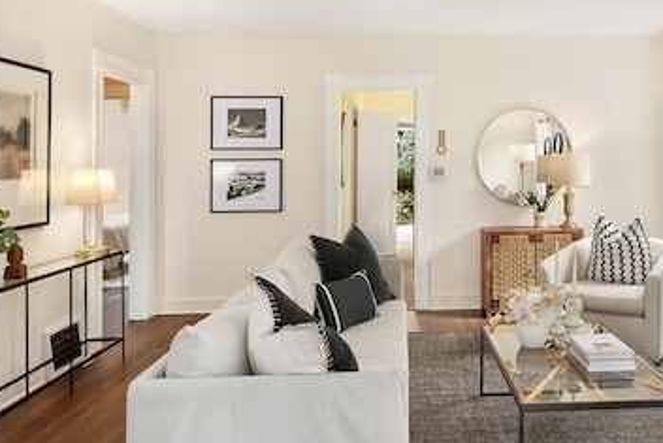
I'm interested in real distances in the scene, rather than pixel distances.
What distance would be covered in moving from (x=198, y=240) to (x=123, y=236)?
2113mm

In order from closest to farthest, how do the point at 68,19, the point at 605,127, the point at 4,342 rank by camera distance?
the point at 4,342 < the point at 68,19 < the point at 605,127

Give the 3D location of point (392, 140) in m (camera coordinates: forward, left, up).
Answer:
(7.65, -0.71, 0.92)

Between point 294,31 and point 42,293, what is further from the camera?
point 294,31

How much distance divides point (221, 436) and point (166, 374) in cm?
26

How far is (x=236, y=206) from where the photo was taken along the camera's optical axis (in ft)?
19.8

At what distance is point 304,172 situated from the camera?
5.97m

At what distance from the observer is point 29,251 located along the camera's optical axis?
13.7 ft

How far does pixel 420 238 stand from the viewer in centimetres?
590

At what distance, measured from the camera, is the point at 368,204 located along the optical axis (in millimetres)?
7392

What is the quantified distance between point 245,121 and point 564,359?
389 cm

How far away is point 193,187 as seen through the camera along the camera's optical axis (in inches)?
239

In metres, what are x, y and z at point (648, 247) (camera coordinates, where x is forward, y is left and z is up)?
(4.35, -2.18, -0.18)

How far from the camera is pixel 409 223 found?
11.3 m

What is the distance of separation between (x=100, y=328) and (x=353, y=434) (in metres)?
3.64

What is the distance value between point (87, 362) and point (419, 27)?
11.5 feet

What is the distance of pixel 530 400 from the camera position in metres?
2.36

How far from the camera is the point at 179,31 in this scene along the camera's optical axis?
5.93 metres

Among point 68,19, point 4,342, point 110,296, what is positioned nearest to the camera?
point 4,342

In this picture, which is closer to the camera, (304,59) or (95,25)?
(95,25)

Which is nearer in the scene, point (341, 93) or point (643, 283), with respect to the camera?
point (643, 283)

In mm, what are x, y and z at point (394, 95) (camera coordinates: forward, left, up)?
(9308, -893, 1749)

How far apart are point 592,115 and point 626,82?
424mm
